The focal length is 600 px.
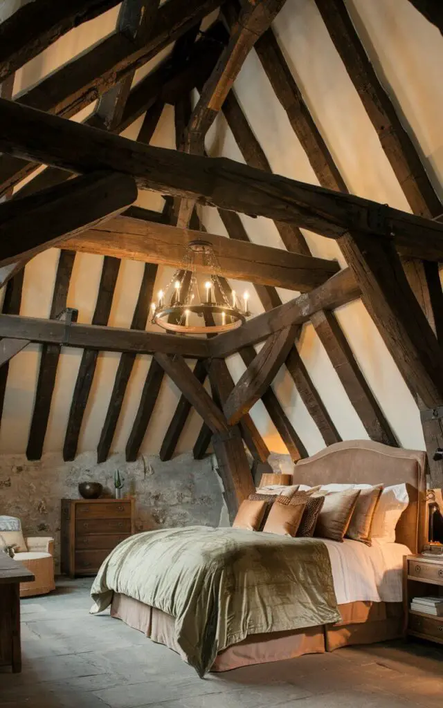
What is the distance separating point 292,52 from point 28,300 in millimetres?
3308

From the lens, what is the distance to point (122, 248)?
4418mm

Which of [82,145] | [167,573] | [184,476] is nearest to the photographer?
[82,145]

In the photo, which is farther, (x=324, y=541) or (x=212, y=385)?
(x=212, y=385)

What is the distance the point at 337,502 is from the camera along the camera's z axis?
4.46 meters

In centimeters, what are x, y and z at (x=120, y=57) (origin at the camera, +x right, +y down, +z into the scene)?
(-53, -156, 316)

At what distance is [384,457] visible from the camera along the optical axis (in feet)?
16.2

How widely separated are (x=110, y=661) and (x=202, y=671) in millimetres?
610

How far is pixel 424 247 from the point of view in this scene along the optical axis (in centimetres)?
388

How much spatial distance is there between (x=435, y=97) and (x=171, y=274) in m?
3.40

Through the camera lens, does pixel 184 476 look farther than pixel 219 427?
Yes

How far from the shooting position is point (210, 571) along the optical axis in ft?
11.6

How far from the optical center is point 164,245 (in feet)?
15.1

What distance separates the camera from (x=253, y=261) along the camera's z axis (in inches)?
194

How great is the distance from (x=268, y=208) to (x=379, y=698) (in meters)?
2.63

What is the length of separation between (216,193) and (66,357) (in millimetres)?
3644

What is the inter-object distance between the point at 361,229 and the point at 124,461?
500 centimetres

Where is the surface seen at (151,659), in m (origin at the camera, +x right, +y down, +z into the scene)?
(-0.42, 1.84, 3.63)

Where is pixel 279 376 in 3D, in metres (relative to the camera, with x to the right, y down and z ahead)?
(0.60, 0.23, 6.20)

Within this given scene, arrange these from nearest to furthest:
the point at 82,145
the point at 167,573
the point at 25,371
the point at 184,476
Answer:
the point at 82,145, the point at 167,573, the point at 25,371, the point at 184,476

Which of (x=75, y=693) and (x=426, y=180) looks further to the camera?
(x=426, y=180)

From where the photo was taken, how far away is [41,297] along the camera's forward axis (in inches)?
235

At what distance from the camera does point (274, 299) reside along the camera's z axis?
6.00 m
